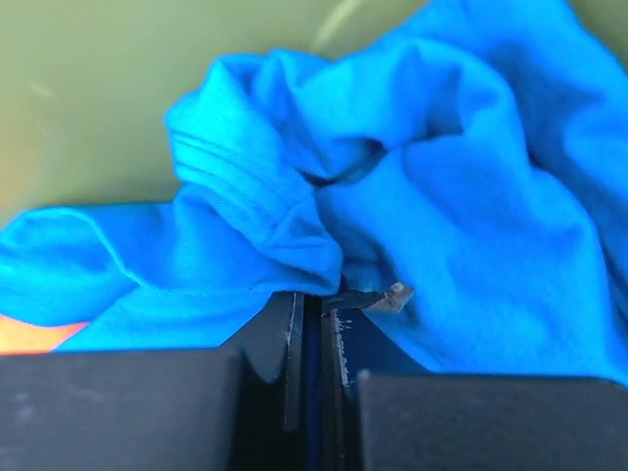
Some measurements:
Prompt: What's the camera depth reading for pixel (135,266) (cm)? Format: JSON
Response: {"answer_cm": 13.2}

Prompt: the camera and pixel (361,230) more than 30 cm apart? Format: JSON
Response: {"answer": false}

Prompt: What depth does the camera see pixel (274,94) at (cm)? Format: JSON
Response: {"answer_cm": 13.3}

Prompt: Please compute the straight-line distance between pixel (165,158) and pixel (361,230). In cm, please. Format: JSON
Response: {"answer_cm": 6.9}

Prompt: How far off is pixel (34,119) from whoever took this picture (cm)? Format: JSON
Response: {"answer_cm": 11.9}

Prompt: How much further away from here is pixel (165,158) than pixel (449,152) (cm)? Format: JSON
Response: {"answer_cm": 2.4}

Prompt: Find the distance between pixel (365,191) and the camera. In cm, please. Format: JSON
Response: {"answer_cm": 13.4}

